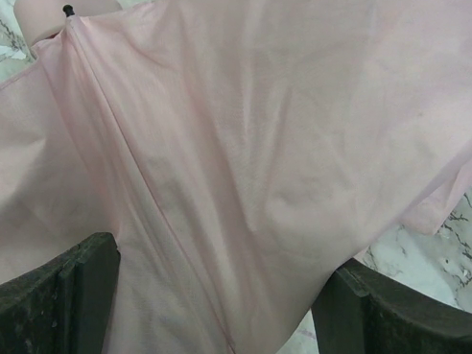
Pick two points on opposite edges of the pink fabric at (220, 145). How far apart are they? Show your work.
Real size ≈ 11.5 cm
Endpoints: (129, 10), (318, 290)
Size in the image = √((318 − 129)² + (290 − 10)²) = 338 px
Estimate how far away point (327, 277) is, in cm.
11.5
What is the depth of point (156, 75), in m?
0.139
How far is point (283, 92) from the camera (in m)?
0.125
